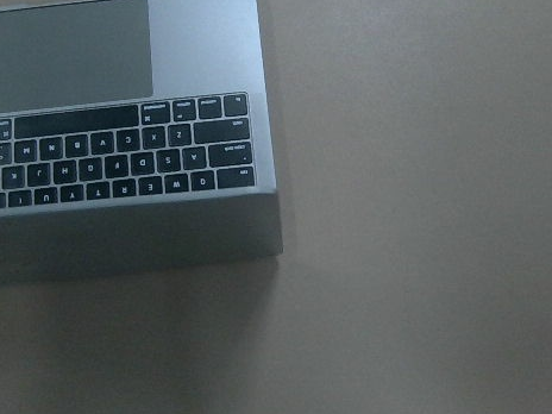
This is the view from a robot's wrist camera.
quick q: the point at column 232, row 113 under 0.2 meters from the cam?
no
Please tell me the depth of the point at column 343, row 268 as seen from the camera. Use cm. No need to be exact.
39 centimeters
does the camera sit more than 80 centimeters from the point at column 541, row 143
no
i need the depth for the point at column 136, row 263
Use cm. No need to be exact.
36 centimeters
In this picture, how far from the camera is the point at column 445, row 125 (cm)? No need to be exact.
41 centimeters
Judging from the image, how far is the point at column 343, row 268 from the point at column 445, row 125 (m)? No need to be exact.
0.13 meters
